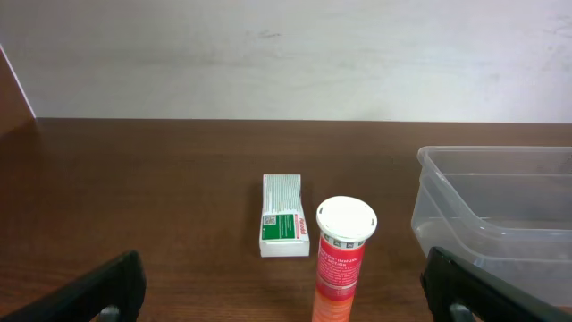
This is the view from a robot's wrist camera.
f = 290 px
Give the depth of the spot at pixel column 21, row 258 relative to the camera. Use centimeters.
I'd say 30.4 cm.
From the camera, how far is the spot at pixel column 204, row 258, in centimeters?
I'd say 30.6 cm.
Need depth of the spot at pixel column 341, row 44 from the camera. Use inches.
Its depth is about 21.6 in.
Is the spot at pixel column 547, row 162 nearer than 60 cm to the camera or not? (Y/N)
Y
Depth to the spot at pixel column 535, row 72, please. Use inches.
22.4 in.
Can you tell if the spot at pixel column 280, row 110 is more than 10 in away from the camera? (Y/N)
Y
